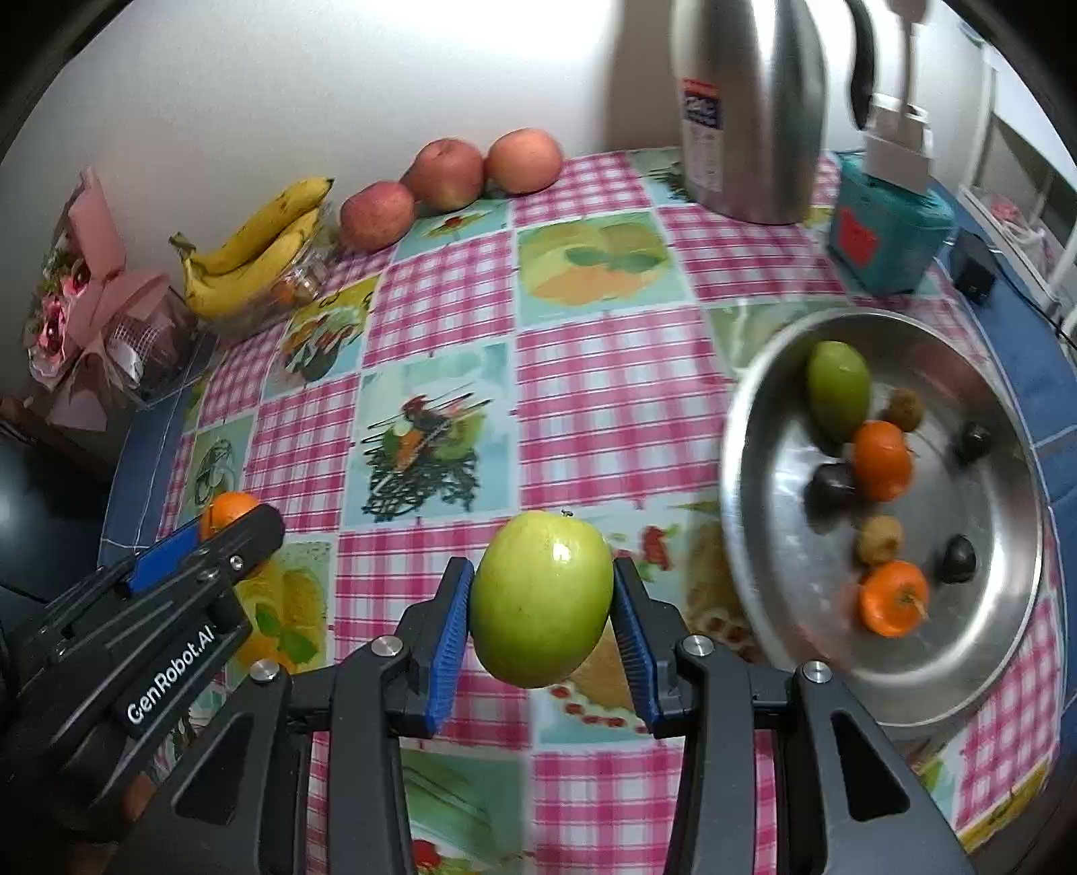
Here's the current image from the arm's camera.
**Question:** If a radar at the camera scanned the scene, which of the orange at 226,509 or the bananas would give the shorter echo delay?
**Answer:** The orange

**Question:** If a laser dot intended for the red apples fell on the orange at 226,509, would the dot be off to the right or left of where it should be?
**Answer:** Left

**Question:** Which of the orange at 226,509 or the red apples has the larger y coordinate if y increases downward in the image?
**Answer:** The orange

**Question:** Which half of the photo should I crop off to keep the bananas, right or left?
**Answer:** Right

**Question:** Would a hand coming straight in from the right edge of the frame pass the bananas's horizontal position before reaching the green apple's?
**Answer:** No

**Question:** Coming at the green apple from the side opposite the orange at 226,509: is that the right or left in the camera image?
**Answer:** Right

